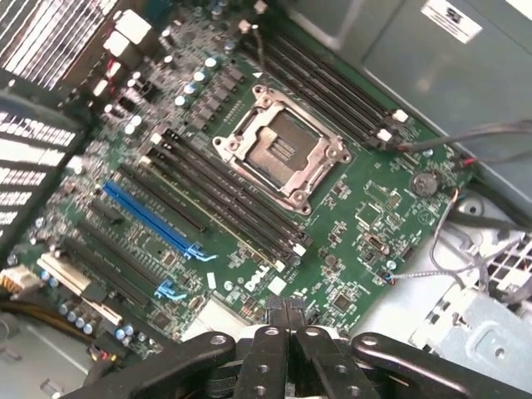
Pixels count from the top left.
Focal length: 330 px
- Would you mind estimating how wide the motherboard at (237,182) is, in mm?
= 285
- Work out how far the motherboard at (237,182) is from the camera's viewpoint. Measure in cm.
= 27.6
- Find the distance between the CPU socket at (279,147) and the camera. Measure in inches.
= 10.9
